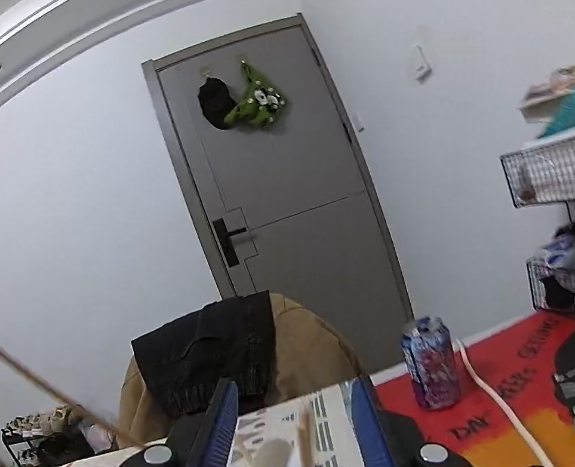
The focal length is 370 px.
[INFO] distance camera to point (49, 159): 1.7 m.
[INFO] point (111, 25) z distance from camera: 1.6 m.
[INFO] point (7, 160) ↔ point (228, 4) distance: 1.5 m.
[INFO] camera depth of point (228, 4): 1.7 m.
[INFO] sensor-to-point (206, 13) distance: 1.7 m.
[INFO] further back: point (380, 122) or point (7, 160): Point (7, 160).
